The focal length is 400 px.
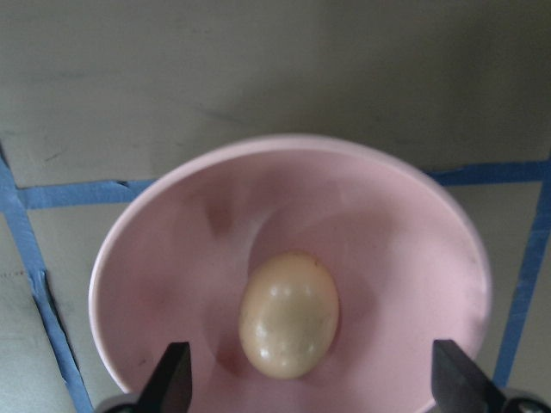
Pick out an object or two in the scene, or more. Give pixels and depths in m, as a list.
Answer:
- egg (287, 314): 0.161 m
- pink bowl (387, 240): 0.170 m

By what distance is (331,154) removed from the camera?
13.9 cm

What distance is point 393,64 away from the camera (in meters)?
0.152

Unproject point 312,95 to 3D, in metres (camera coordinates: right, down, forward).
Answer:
(0.013, -0.043, 0.156)

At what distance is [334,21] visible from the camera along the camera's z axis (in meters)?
0.145

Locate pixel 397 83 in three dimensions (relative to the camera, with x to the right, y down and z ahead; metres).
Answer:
(0.046, -0.048, 0.155)

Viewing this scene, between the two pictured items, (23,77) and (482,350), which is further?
(482,350)

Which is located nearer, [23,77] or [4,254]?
[23,77]

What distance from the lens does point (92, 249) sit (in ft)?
0.603

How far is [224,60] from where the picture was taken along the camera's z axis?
150mm

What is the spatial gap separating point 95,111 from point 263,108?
6.6 cm

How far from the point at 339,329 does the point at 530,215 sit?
4.03 inches

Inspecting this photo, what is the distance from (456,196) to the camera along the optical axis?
177 mm

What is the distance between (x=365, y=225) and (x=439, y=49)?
2.94 inches

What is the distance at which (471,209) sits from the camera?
180 mm

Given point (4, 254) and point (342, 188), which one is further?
point (4, 254)

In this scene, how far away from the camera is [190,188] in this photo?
0.473ft

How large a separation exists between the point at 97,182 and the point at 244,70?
7.9 centimetres
